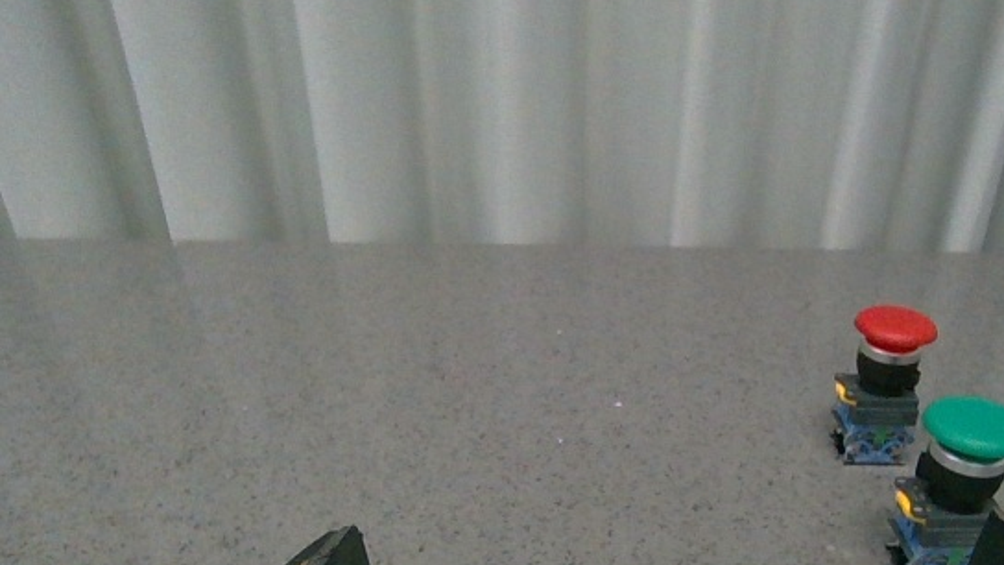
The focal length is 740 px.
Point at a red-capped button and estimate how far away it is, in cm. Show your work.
Position in the image: (892, 327)
Edge pixels: (859, 329), (936, 329)
Size in the image = 936 - 859 = 77 px
True size ≈ 3.6 cm
Distance = focal length * true size / size in the image = 740 * 3.6 / 77 = 34.6 cm
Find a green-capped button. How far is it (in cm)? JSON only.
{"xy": [979, 429], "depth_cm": 27.1}
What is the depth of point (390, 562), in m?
0.315
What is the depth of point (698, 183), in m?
0.652
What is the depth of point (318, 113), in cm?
61.9
